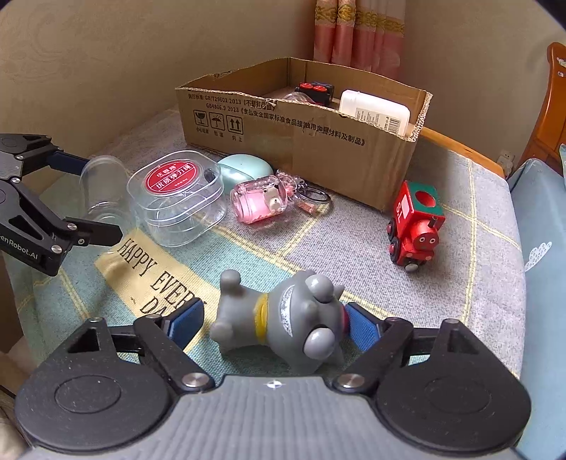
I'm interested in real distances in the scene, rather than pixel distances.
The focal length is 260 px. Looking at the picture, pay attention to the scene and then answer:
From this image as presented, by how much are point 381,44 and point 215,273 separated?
0.968m

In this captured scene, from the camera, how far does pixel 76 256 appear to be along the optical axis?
0.631 ft

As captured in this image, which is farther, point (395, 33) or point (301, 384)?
point (395, 33)

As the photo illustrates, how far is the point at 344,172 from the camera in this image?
8.43 inches

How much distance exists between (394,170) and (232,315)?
16.1 centimetres

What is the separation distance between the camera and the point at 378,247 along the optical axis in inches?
7.90

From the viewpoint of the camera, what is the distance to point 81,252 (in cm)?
19.6

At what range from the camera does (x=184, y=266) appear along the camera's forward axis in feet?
0.616

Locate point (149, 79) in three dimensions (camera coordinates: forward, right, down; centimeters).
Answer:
(34.4, -20.8, -27.3)

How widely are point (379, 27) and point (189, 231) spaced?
924 millimetres

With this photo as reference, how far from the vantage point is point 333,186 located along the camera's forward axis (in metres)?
0.232

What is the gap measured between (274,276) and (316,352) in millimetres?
85

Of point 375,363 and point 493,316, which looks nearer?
point 375,363

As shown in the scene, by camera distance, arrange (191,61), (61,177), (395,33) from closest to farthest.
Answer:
(61,177) → (191,61) → (395,33)

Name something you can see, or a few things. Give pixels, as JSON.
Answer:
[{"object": "clear lidded container", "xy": [177, 198]}]

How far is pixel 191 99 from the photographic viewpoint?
0.247 metres

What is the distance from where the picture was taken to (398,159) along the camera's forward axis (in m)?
0.178

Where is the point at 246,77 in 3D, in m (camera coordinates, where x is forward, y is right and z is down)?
(0.331, -0.040, -0.242)
